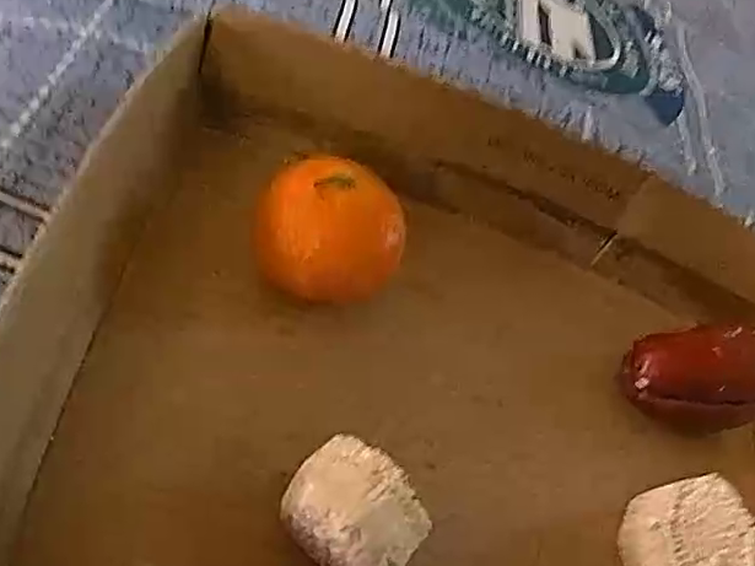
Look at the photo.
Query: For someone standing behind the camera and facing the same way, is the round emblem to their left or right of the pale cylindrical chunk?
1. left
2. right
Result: 2
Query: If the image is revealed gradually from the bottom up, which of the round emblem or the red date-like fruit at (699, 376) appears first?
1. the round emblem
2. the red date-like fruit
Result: 2
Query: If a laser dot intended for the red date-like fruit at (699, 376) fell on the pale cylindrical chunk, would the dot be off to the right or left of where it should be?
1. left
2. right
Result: 1
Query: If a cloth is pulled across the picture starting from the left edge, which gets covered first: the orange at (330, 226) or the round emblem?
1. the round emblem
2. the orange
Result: 2
